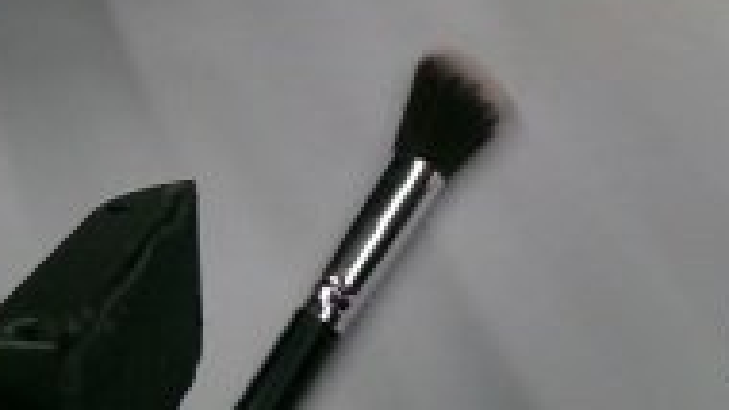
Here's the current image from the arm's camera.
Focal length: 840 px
How far does the camera sit from the brush @ (385, 231)? Answer: 203 mm.
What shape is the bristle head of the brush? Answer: The bristle head flares out from a narrower base to a wider end.
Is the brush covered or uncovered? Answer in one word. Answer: Uncovered
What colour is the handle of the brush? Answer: The handle of the brush is black.
